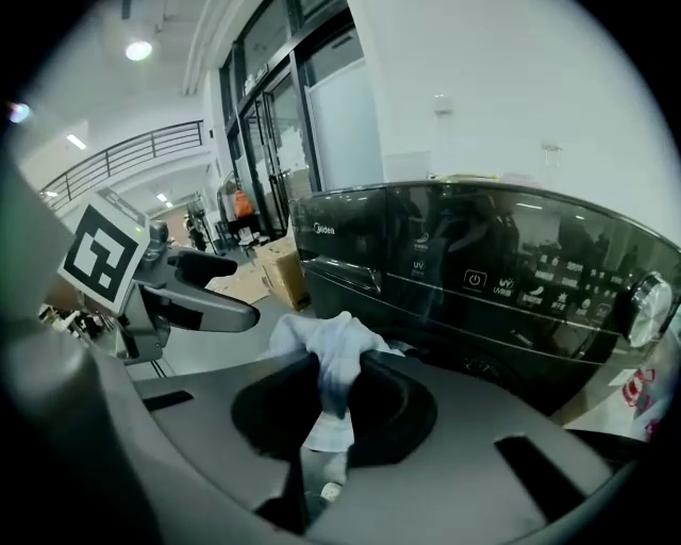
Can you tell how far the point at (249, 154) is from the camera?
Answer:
2.23 m.
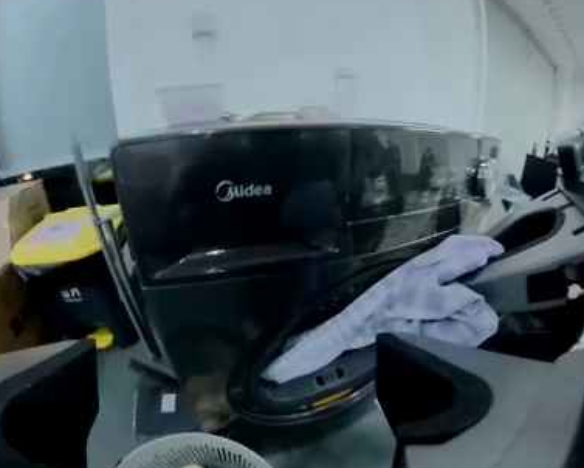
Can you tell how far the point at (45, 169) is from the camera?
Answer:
0.83 m.
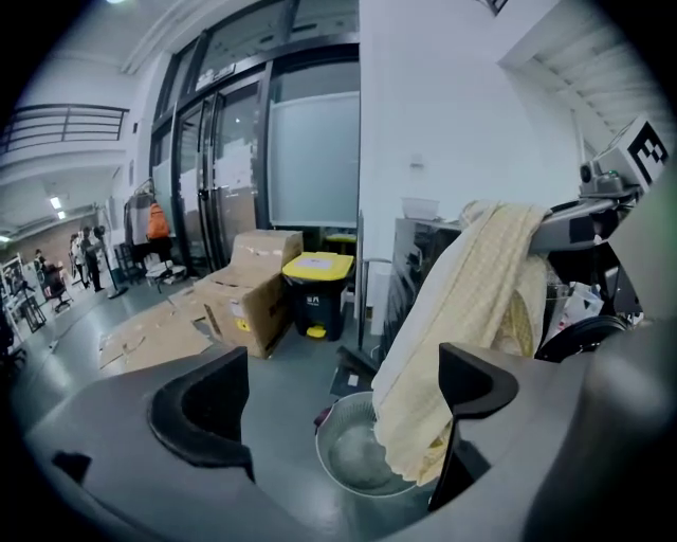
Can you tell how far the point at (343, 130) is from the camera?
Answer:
1.10 m.
